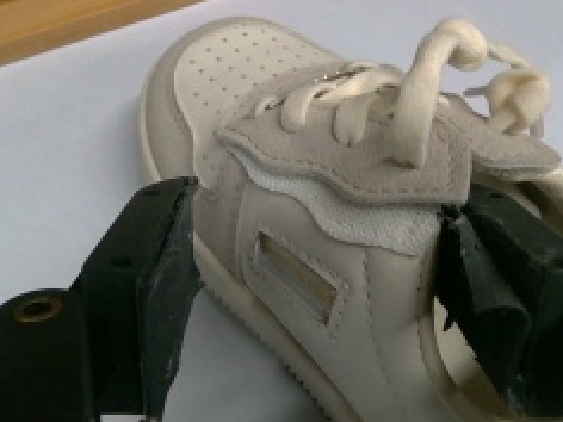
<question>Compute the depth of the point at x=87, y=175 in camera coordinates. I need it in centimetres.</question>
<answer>The camera is 16.3 centimetres from the point at x=87, y=175.</answer>
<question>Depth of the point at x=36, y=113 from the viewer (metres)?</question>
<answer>I'd estimate 0.173 metres.</answer>
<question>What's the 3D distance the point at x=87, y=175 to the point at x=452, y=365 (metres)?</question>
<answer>Straight line: 0.123 metres.</answer>
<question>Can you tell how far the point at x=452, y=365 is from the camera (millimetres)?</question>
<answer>I'd say 87 millimetres.</answer>
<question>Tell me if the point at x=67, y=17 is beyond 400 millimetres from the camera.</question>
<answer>no</answer>
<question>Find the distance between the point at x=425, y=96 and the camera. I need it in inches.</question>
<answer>That's 3.5 inches.</answer>
